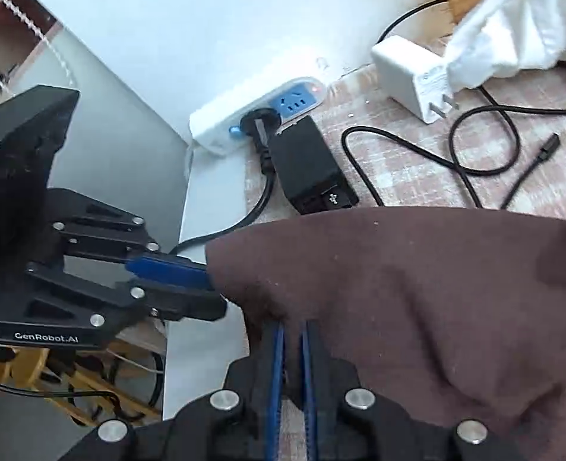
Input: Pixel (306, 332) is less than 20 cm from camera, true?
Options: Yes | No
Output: Yes
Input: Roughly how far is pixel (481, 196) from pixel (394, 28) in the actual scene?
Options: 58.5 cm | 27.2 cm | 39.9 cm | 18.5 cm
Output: 18.5 cm
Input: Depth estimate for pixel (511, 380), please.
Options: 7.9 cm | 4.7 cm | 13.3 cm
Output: 13.3 cm
